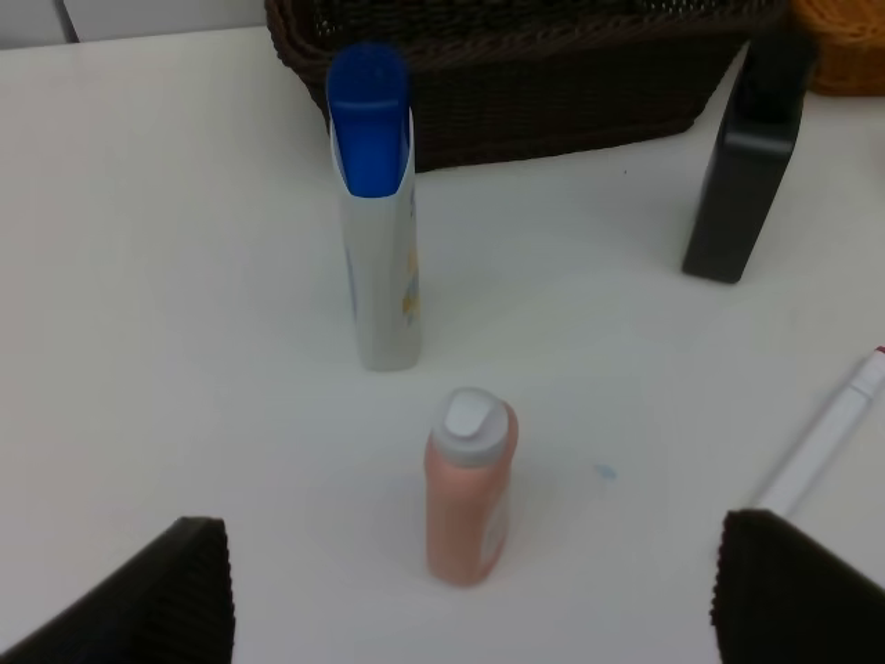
Question: If the arm picks up the black bottle located at [746, 168] and sets it down on the blue-capped bottle located at [376, 208], is its sideways motion in the image leftward?
Answer: yes

Question: If the items were numbered upward starting from the bottom of the picture, which of the blue-capped bottle located at [376, 208] or the pink bottle located at [470, 487] gets the smaller number?
Answer: the pink bottle

Question: If the wrist rolled 180 degrees so the camera is upside down, would the blue-capped bottle located at [376, 208] show up to the right or left of the black bottle located at [746, 168]?
Answer: right

